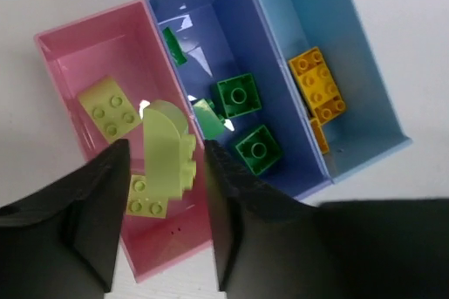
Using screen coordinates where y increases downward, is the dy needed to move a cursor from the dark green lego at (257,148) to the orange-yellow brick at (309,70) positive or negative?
Negative.
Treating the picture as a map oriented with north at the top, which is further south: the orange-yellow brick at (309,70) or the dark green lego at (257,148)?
The dark green lego.
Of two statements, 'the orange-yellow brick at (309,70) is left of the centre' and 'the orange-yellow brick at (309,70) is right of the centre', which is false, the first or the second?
The first.
